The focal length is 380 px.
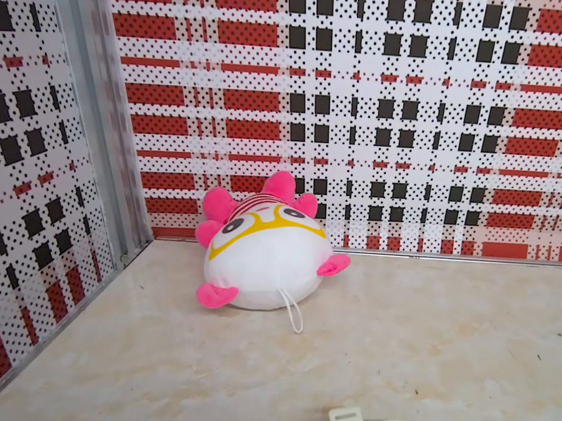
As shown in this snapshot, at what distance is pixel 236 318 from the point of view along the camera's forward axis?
14.72 inches

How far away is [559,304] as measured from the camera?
1.207 ft

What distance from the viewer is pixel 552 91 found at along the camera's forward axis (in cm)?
42.5

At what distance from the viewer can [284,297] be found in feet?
1.109

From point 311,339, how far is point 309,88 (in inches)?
11.01

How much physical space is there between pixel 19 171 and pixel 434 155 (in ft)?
1.461

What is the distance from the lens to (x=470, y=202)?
1.626 ft

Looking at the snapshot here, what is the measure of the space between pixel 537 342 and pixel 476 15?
0.338 metres

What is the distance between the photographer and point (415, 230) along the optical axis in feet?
1.715

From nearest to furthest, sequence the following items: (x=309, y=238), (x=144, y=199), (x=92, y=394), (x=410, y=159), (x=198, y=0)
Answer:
(x=92, y=394) → (x=309, y=238) → (x=198, y=0) → (x=410, y=159) → (x=144, y=199)

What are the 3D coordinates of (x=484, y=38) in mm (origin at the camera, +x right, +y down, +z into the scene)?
(237, -187, 418)

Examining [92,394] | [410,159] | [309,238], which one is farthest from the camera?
[410,159]

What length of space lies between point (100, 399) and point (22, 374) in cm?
7.7

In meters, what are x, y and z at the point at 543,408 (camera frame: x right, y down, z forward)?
(0.203, 0.144, 0.253)

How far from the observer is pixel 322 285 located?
41.8 centimetres

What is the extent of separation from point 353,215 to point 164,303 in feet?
0.868

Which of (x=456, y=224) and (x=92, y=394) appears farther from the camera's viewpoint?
(x=456, y=224)

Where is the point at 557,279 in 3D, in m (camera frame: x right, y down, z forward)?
(0.341, 0.079, 0.409)

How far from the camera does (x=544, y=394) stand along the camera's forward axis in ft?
0.866

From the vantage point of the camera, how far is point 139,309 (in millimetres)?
398

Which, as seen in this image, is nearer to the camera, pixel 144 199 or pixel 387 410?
pixel 387 410

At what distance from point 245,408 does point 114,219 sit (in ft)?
1.031
